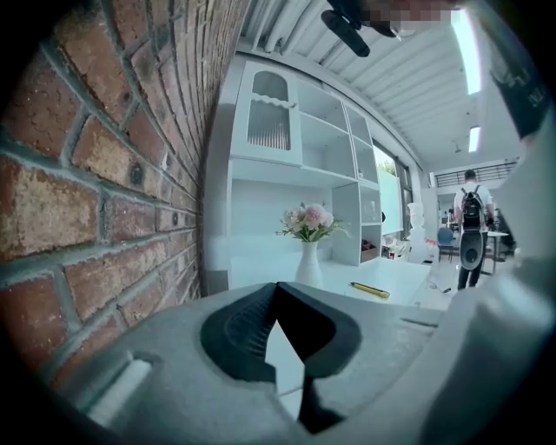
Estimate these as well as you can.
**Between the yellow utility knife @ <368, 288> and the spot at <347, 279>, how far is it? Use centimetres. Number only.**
13.2

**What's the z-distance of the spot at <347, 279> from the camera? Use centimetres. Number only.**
53.7

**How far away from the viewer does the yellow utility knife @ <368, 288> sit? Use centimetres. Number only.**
40.7

